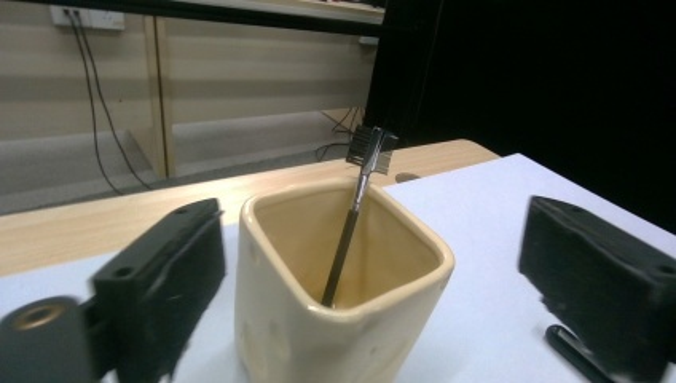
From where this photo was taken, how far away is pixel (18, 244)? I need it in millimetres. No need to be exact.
270
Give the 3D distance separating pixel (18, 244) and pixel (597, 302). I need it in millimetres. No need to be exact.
364
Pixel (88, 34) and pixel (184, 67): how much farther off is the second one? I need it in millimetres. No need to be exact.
233
